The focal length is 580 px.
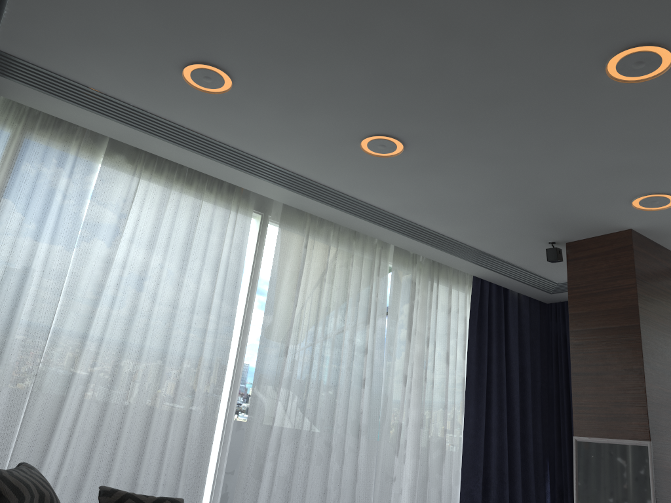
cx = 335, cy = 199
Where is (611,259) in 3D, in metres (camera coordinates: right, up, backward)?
(1.90, -0.41, -3.98)

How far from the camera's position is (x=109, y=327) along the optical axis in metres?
3.45

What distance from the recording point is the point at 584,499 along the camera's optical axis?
3578 mm

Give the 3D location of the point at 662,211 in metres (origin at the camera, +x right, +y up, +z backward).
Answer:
(2.06, -0.07, -3.63)

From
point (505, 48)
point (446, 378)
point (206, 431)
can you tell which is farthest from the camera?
point (446, 378)

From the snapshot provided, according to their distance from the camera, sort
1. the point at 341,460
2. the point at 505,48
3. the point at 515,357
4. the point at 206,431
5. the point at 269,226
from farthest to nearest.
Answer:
the point at 515,357, the point at 269,226, the point at 341,460, the point at 206,431, the point at 505,48

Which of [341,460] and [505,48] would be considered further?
[341,460]

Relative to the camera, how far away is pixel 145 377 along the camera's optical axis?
350 centimetres

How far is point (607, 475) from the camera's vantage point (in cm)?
352

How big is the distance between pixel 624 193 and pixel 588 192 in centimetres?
20

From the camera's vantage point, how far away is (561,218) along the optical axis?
3.92 m

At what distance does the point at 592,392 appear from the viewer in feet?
12.4

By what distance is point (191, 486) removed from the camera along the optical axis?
347 centimetres

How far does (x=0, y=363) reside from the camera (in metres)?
3.02

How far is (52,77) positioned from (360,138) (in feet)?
5.45

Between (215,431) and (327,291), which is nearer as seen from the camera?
(215,431)

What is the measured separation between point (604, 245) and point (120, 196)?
3292 mm

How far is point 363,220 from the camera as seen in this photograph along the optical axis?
4.38 m

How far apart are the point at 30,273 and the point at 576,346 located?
3.49 metres

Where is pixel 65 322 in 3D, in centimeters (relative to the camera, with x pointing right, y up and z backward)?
(-153, -70, -328)

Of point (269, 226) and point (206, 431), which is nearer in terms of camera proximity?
point (206, 431)

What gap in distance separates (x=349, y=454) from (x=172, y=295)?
1723mm

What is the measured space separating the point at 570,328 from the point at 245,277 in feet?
7.62
